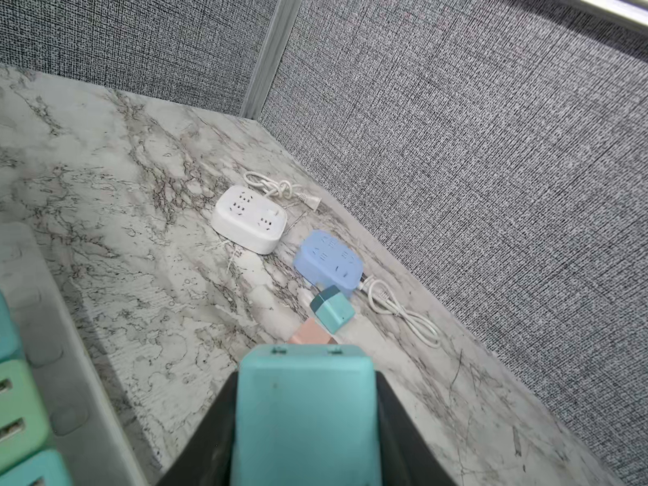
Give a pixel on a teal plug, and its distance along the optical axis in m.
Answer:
[305, 412], 0.075 m

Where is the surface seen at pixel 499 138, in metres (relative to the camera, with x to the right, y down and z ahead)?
(0.316, -0.178, 0.503)

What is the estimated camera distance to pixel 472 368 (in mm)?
452

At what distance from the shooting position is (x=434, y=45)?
52.9cm

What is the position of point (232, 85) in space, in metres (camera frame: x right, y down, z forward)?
(-0.255, -0.410, 0.726)

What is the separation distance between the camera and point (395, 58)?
22.60 inches

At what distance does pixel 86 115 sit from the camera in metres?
0.389

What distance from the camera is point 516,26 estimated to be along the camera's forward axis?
0.457 meters

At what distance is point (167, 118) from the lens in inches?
20.08

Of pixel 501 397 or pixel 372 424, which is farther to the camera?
pixel 501 397

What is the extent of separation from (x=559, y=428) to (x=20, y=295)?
0.682 metres

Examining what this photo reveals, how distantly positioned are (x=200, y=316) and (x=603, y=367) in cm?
62.5

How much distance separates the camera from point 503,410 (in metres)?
0.415

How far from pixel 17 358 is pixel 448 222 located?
1.993 ft

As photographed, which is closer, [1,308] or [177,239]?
[1,308]

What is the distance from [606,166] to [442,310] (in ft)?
1.065

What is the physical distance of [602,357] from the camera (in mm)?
476

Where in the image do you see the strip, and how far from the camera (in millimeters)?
[71, 379], 159 millimeters

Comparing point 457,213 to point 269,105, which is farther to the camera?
point 269,105
